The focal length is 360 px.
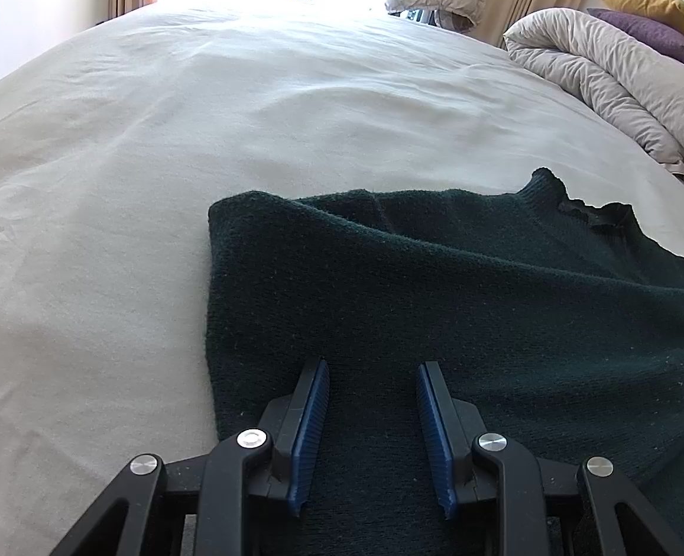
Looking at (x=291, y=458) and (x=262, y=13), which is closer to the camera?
(x=291, y=458)

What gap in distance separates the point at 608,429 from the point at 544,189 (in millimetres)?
187

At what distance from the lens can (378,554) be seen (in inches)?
3.21

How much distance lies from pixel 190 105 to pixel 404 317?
9.76 inches

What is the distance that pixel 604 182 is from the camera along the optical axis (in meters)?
0.365

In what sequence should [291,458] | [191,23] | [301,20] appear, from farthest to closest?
[301,20]
[191,23]
[291,458]

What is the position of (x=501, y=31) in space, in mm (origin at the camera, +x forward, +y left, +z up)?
(1766, -969, 1571)

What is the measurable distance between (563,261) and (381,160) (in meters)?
0.144

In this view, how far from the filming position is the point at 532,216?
0.226 metres

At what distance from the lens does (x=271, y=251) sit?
0.431 ft

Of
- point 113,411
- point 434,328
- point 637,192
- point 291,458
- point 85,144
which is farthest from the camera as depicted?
point 637,192

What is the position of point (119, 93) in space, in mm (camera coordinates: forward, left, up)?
(262, 211, 170)

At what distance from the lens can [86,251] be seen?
141 mm

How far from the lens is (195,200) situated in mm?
179

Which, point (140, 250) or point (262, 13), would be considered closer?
point (140, 250)

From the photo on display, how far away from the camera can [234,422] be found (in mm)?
101

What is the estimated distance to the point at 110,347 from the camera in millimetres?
115

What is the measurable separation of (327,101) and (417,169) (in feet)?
0.401

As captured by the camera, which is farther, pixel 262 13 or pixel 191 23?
pixel 262 13

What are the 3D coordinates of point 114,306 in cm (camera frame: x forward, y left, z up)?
(12.7, 9.2, -1.1)

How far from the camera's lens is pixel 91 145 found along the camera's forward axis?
0.201 meters

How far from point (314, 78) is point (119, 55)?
0.273m

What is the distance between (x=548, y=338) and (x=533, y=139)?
34.4 centimetres
